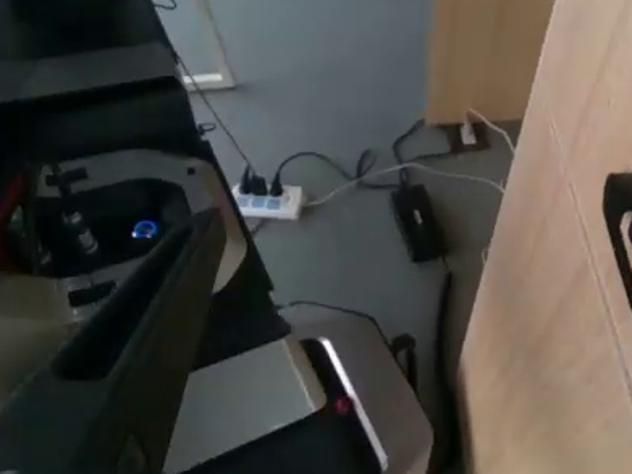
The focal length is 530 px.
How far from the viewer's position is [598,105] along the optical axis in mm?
267

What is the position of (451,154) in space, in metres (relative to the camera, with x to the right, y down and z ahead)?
(0.366, -0.222, 1.381)

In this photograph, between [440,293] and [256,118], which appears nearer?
[440,293]

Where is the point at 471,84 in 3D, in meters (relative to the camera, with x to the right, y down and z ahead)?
(0.423, -0.415, 1.393)

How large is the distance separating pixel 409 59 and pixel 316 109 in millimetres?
340

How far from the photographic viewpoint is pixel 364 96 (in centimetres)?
155.4

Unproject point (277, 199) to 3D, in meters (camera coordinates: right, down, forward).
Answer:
(-0.095, -0.096, 1.399)

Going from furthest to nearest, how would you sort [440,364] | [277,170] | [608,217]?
[277,170] → [440,364] → [608,217]

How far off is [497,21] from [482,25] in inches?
1.39

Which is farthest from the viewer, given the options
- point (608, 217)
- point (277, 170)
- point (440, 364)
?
point (277, 170)

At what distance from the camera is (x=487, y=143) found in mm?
1377

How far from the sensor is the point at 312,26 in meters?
1.752

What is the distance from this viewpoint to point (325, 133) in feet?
4.925

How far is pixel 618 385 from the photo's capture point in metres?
0.276

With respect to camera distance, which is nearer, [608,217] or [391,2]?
[608,217]

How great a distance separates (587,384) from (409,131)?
1.197 m

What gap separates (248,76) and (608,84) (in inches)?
59.59

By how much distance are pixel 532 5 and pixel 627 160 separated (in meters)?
1.120

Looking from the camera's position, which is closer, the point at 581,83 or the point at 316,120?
the point at 581,83

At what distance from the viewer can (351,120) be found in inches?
59.51

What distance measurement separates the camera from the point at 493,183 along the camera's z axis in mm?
1309

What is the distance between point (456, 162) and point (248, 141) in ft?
1.928

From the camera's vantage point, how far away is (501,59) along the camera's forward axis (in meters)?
1.310
